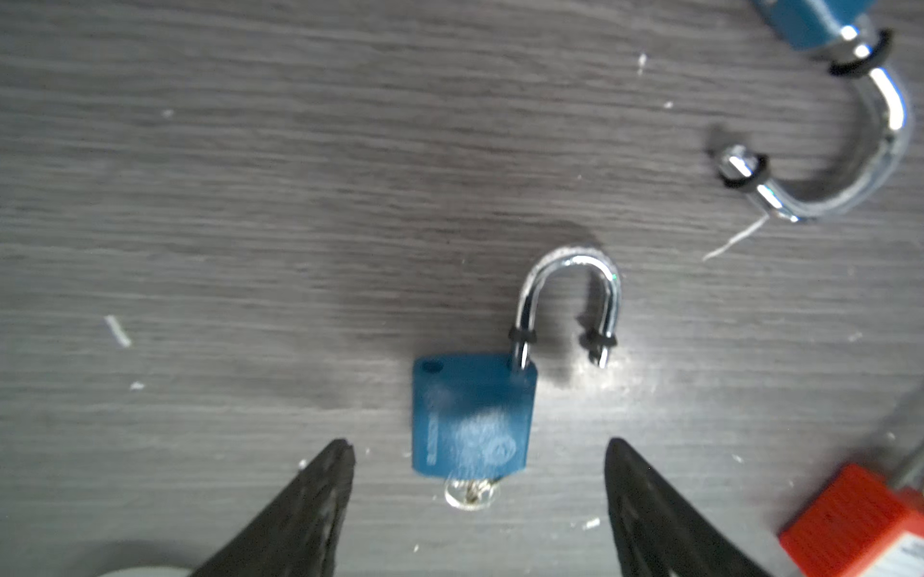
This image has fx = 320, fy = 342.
Query: how much to move the arm left or right and up or down so it lines up with the small blue padlock near column 472, row 414
Answer in a sentence.
Result: The move is 0.1 cm to the right and 1.1 cm up.
Query: Shift needed to aim at the silver key near column 472, row 491, excluding any forward motion? Tell me briefly.
Result: Just 0.0 cm to the right and 3.5 cm down.
Query: From the tips of the fingers, how far forward along the approach axis is the small blue padlock near column 472, row 414? Answer in a sentence.
Result: It's 0.7 cm.
